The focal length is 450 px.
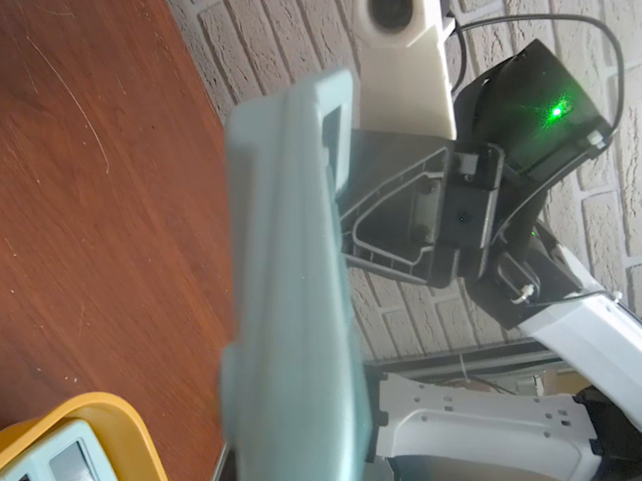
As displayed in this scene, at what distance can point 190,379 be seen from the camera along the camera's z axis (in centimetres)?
42.5

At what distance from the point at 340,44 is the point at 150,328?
40.6 cm

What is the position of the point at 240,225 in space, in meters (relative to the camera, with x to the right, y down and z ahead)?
(-0.015, -0.002, 0.079)

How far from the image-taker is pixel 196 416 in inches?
16.73

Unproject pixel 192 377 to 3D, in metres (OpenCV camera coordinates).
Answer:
(-0.126, 0.124, 0.431)

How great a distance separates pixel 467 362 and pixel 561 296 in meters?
0.449

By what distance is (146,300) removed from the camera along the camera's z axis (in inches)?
15.34

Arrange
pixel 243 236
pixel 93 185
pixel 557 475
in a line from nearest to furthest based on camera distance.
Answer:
1. pixel 243 236
2. pixel 93 185
3. pixel 557 475

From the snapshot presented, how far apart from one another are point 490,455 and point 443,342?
35.0 cm

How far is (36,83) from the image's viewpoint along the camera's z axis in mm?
324

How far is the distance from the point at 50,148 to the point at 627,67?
0.625 meters

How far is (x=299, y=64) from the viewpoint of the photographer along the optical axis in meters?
0.598

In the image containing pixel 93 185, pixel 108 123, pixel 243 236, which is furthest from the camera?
pixel 108 123

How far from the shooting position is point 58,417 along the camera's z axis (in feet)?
0.776

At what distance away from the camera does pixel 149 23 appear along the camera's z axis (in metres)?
0.482

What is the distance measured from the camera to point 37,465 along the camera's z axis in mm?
221

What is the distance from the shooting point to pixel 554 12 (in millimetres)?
533

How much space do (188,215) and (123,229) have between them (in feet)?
0.333

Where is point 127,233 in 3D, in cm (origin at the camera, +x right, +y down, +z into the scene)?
(-17.3, -0.6, 38.5)

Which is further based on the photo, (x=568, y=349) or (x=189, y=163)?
(x=189, y=163)

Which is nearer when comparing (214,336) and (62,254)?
(62,254)

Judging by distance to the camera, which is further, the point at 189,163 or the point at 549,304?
the point at 189,163

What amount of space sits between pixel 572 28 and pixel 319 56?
300mm
